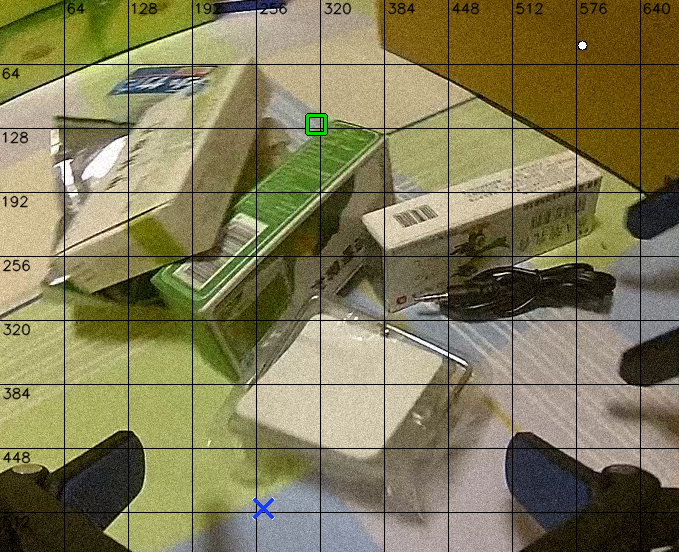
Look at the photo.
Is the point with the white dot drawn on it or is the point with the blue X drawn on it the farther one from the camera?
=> point with the white dot drawn on it
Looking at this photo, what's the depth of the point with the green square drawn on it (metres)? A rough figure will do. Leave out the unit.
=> 0.37
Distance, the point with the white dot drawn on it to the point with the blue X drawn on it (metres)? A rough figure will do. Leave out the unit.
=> 0.29
